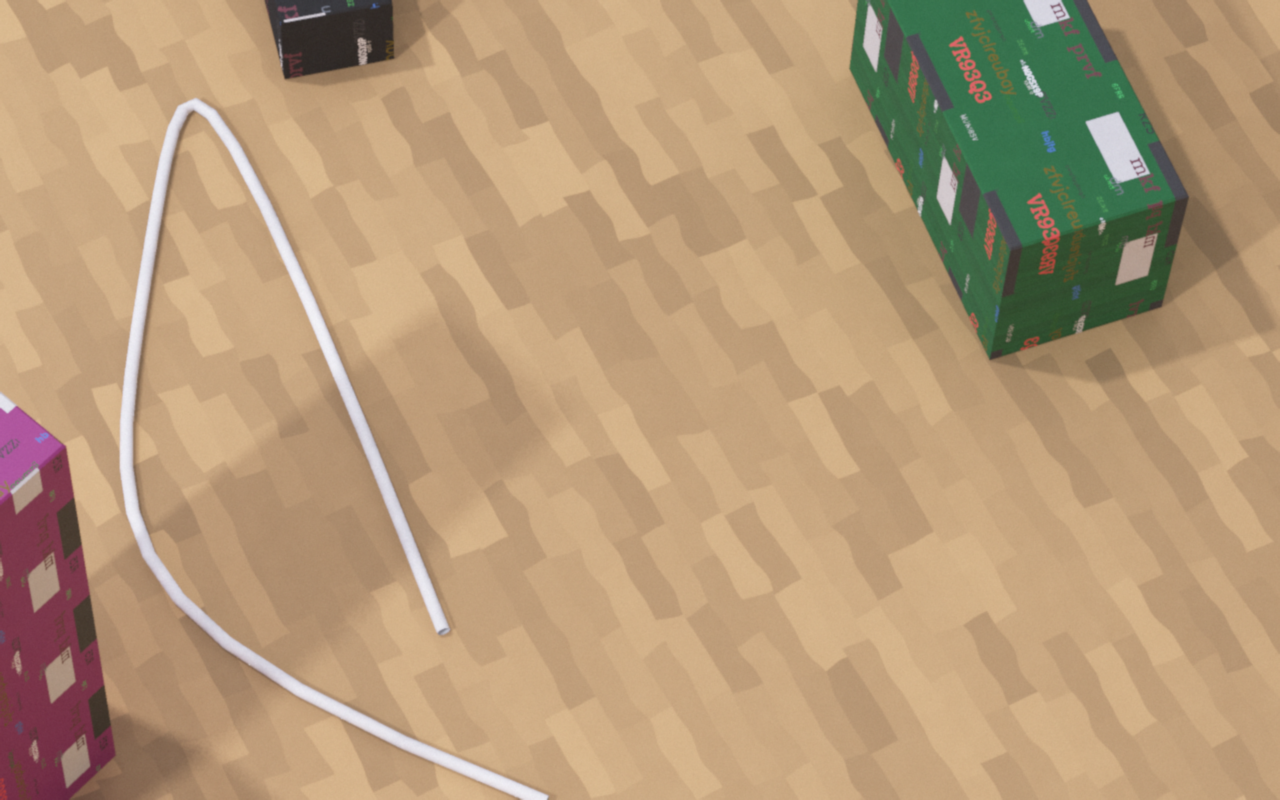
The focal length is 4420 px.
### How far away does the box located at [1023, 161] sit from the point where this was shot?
1.6 m.

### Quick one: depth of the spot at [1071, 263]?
1.6 m.

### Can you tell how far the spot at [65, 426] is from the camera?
1.6 m.

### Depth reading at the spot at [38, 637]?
1.4 m.

